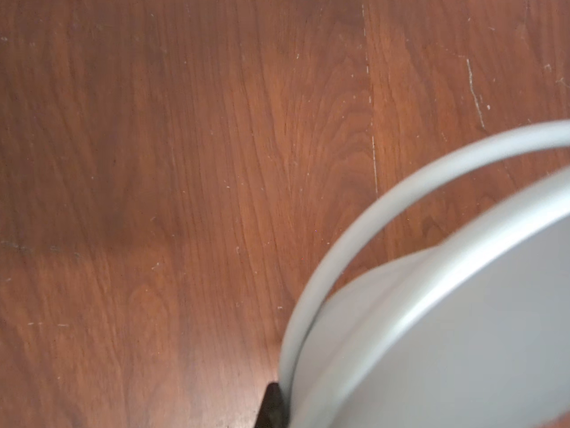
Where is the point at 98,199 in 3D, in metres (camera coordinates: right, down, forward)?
(-0.095, -0.007, 0.156)

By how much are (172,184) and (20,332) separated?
0.096 metres

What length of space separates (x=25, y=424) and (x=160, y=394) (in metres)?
0.060

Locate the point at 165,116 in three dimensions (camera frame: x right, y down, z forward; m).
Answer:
(-0.065, -0.050, 0.167)

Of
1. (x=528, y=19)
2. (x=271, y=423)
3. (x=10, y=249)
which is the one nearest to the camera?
(x=271, y=423)

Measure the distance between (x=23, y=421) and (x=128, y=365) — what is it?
4.8cm

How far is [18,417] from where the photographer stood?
0.142 metres

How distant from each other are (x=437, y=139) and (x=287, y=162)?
0.405 ft

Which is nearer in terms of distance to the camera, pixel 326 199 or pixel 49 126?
pixel 49 126

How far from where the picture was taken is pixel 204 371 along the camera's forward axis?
6.64 inches

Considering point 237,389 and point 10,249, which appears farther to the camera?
point 237,389

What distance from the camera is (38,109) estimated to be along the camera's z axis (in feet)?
0.490

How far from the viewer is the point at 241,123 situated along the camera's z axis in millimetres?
180

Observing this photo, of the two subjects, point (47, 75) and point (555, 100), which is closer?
point (47, 75)

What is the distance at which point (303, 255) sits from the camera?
0.622 ft

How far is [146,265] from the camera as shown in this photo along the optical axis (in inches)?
6.36

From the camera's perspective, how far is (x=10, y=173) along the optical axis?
0.145 m

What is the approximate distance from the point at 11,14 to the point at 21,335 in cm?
14.2

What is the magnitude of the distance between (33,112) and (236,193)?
103 millimetres

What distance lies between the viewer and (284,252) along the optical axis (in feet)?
0.609

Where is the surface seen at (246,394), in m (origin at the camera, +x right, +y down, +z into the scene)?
(-0.022, 0.100, 0.176)

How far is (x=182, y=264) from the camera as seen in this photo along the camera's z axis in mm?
167

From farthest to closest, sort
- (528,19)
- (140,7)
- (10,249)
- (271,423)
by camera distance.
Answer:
(528,19) > (140,7) > (10,249) > (271,423)
